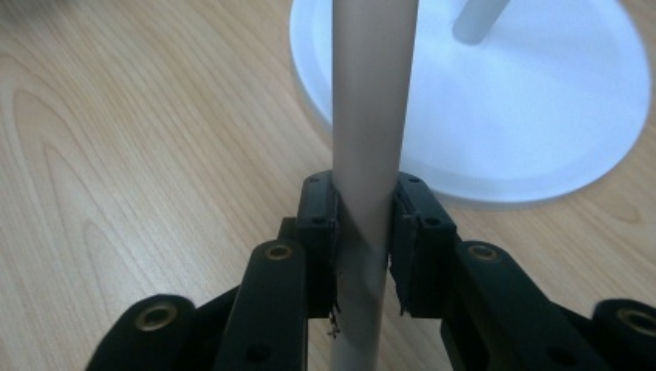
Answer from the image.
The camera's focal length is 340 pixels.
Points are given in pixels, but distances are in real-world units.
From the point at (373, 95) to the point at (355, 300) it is 2.3 in.
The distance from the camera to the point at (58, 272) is 5.8 in.
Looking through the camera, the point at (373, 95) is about 2.8 in away.
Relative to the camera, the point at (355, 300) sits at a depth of 3.9 in.
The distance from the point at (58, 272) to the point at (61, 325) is 0.9 in.
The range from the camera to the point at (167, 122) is 7.0 in.
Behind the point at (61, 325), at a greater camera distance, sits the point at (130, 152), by 1.2 in.
